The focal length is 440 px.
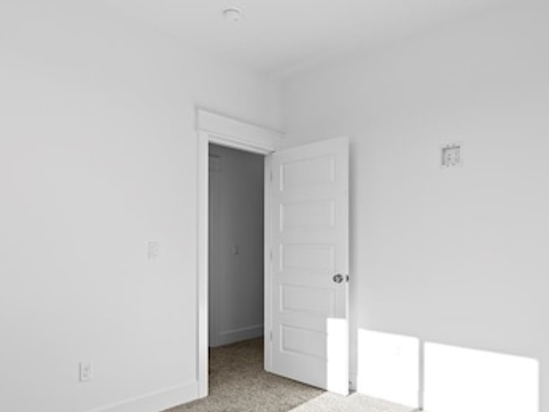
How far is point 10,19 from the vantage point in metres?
2.57

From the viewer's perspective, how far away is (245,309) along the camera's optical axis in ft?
18.8

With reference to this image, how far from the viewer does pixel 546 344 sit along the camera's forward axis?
2789mm

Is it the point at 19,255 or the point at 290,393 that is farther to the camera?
the point at 290,393

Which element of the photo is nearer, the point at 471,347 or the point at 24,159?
the point at 24,159

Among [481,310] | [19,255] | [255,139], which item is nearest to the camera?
[19,255]

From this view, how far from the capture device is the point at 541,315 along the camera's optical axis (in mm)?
2820

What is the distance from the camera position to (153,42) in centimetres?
334

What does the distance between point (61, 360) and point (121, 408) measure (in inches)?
22.3

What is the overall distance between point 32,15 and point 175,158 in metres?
1.26

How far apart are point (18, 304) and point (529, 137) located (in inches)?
130

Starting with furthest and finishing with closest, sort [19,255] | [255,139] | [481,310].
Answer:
1. [255,139]
2. [481,310]
3. [19,255]

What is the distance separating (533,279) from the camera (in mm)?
2873

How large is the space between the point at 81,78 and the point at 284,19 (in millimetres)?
1477

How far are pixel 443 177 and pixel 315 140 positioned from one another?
1.21 meters

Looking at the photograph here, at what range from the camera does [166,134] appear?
3.34 meters

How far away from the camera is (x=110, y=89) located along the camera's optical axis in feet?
9.93

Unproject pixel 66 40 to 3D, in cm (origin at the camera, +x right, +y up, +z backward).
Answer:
(-132, 103, -281)

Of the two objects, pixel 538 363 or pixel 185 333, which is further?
pixel 185 333

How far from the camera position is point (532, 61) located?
303 cm

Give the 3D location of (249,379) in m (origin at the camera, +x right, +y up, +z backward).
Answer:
(-0.24, -1.60, -3.89)

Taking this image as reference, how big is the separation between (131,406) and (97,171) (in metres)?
1.63

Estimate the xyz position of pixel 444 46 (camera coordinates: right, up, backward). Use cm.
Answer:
(122, 113, -342)
